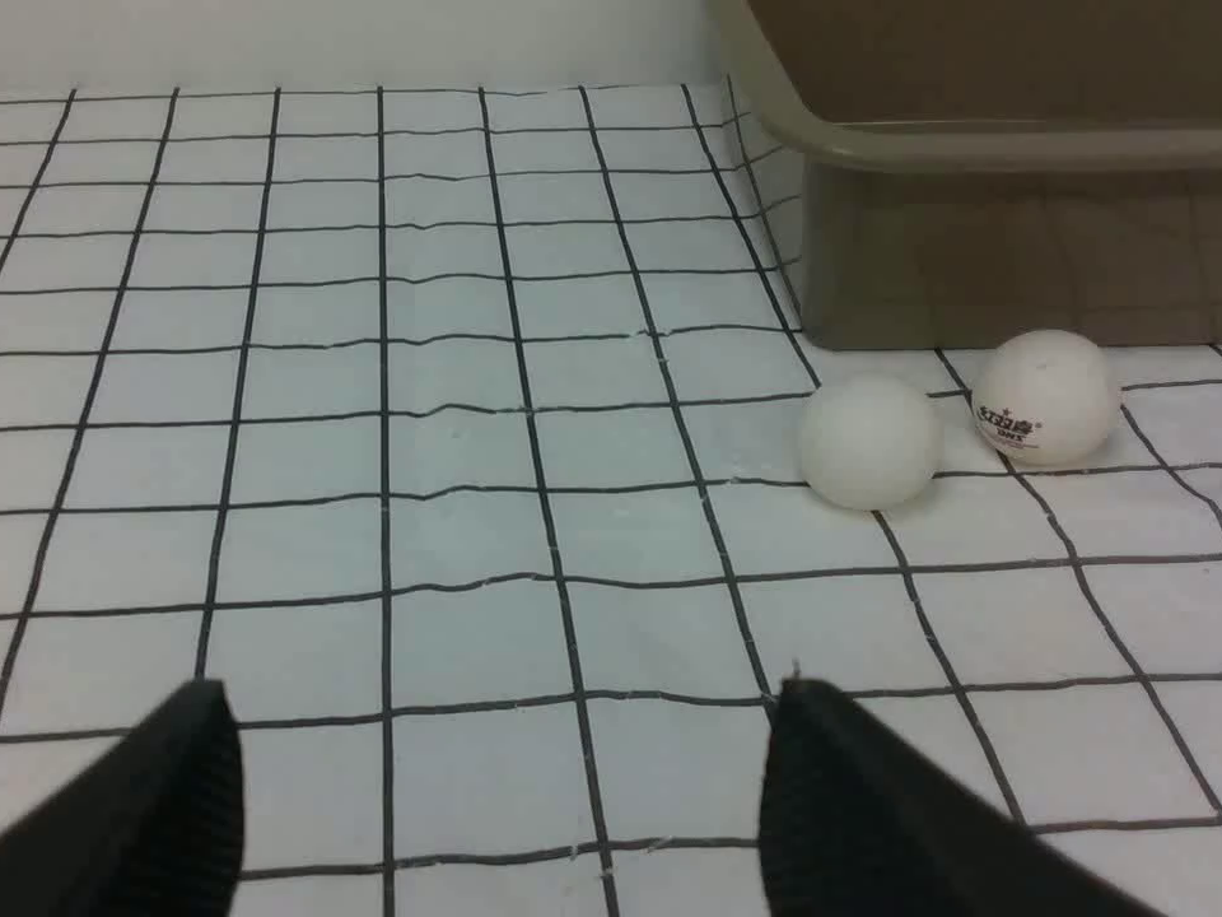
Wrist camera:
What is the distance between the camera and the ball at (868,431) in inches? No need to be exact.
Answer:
approximately 13 inches
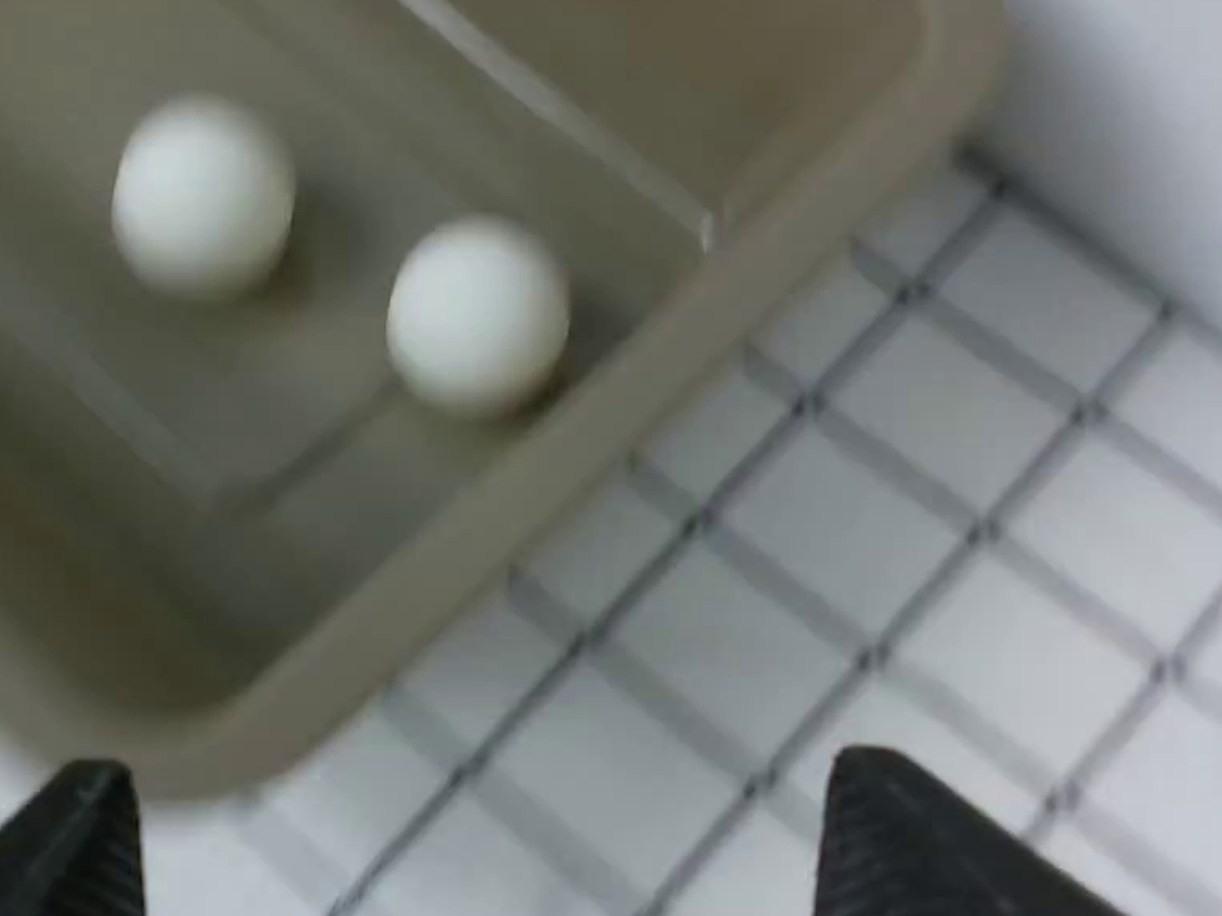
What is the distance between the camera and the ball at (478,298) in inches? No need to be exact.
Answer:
approximately 12 inches
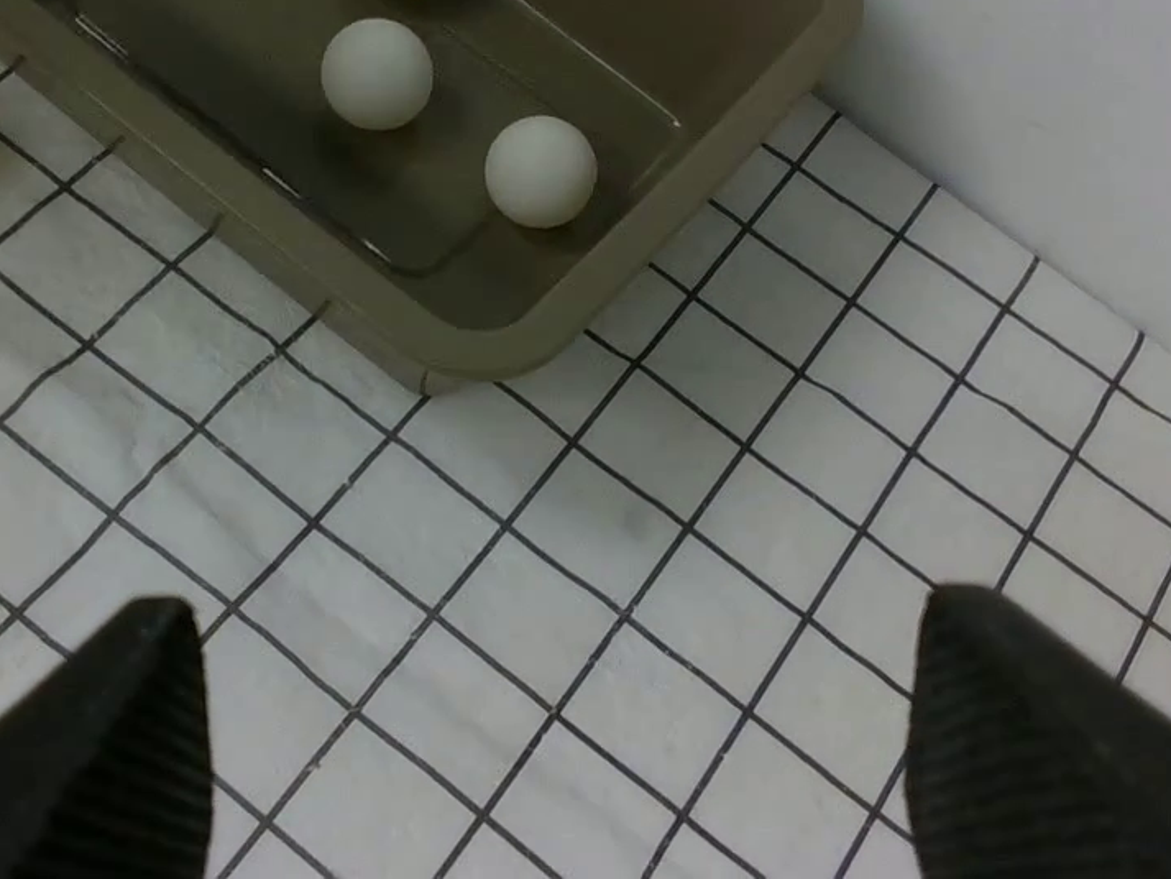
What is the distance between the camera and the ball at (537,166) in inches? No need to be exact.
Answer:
approximately 21 inches
